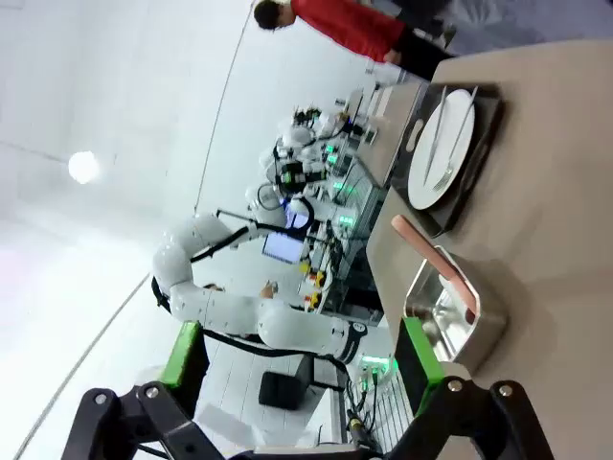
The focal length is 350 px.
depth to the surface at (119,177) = 4.25 m.
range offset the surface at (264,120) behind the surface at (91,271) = 0.89 m.
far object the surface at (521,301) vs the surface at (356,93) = The surface at (356,93).
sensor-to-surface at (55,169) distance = 3.97 m.
